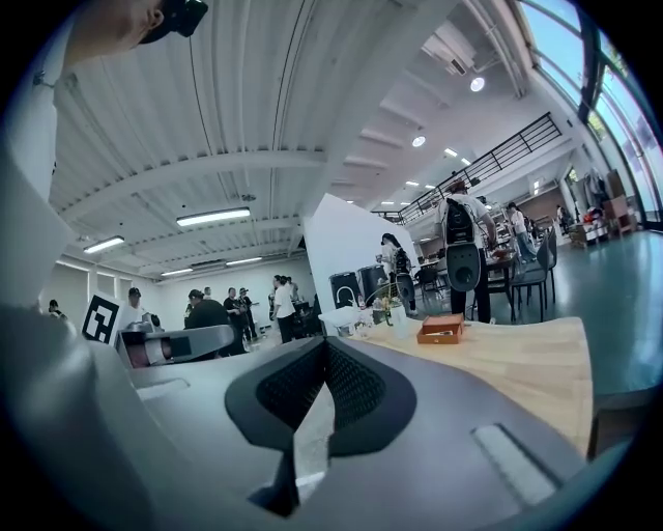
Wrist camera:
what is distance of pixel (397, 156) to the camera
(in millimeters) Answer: I'd estimate 6499 mm.
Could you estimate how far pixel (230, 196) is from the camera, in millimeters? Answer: Pixel (230, 196) sits about 2164 mm away.
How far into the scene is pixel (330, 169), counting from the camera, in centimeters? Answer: Depth: 191.1 cm.
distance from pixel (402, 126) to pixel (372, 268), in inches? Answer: 231.5 in or so.
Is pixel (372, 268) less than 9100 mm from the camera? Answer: yes
